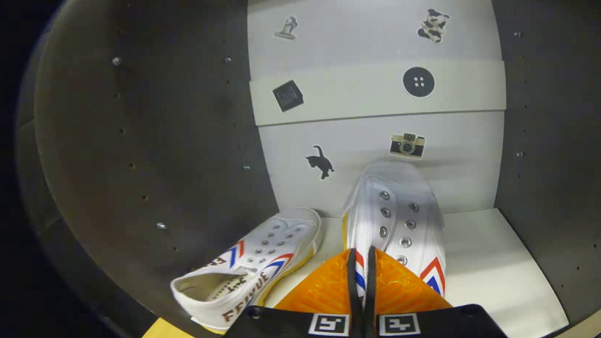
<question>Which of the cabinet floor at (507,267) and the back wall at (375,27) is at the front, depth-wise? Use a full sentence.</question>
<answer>Comparing how far the cabinet floor at (507,267) and the back wall at (375,27) are from the camera, the nearer is the cabinet floor.</answer>
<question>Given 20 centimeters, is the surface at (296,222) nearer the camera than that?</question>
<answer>No</answer>
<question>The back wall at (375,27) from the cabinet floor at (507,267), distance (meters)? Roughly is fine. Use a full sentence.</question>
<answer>The distance of the back wall at (375,27) from the cabinet floor at (507,267) is about 0.34 meters.</answer>
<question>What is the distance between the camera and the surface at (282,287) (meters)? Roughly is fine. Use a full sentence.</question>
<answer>In this image, the depth of the surface at (282,287) is roughly 0.22 meters.</answer>
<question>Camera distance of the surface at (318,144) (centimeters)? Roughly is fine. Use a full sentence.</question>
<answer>Along the camera's viewing axis, the surface at (318,144) is 31 centimeters out.</answer>
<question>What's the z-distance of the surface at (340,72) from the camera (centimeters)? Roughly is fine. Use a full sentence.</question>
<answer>The surface at (340,72) is at a depth of 27 centimeters.</answer>
